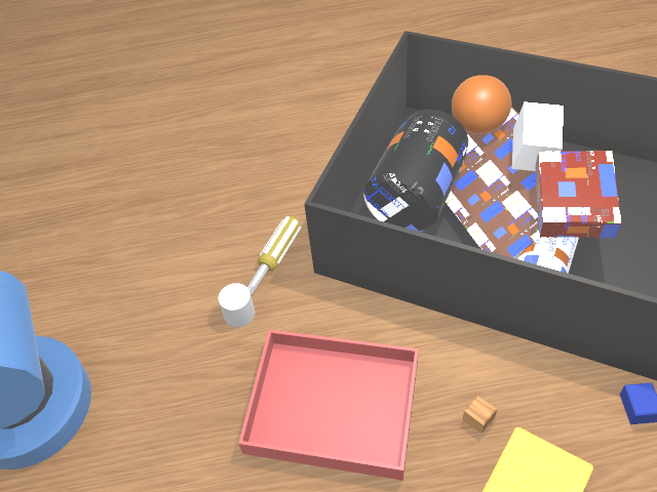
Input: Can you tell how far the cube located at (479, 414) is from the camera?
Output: 68.8 centimetres
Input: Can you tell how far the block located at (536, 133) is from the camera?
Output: 75.3 centimetres
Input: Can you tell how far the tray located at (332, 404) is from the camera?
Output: 72.4 centimetres
